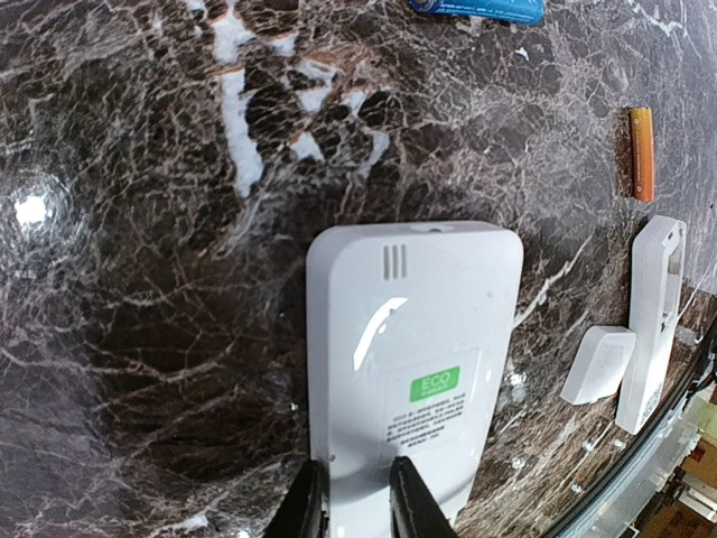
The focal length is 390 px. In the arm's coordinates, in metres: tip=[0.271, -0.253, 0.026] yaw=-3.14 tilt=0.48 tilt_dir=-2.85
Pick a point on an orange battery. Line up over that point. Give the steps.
Orange battery: pixel (641, 117)
Going straight down, the gripper lands at: (358, 474)
Offset right in the image ≈ 0.141 m
Offset up in the image ≈ 0.104 m
Image right, in the arm's axes = (cos(yaw), sin(yaw)) = (cos(-3.14), sin(-3.14)) = (-1.000, -0.002)
Image up, in the arm's axes = (-sin(yaw), cos(yaw)) = (0.002, -1.000)
Move = offset right · image right + offset up · image up = 0.141 · (-1.000, -0.002) + 0.104 · (0.002, -1.000) = (-0.141, -0.104) m
Target = tip + move = (0.271, -0.253) + (-0.141, -0.104) = (0.130, -0.357) m
Distance to move = √((-0.141)² + (-0.104)²) = 0.175 m
Lined up before the move (within 0.02 m)? 0.175 ≥ 0.02, so no
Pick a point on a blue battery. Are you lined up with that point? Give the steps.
Blue battery: pixel (531, 16)
Going straight down, the gripper lands at: (358, 474)
Offset right in the image ≈ 0.058 m
Offset up in the image ≈ 0.122 m
Image right, in the arm's axes = (cos(yaw), sin(yaw)) = (cos(-3.14), sin(-3.14)) = (-1.000, -0.002)
Image up, in the arm's axes = (-sin(yaw), cos(yaw)) = (0.002, -1.000)
Move = offset right · image right + offset up · image up = 0.058 · (-1.000, -0.002) + 0.122 · (0.002, -1.000) = (-0.058, -0.122) m
Target = tip + move = (0.271, -0.253) + (-0.058, -0.122) = (0.213, -0.375) m
Distance to move = √((-0.058)² + (-0.122)²) = 0.135 m
Lined up (within 0.02 m)? 0.135 ≥ 0.02, so no
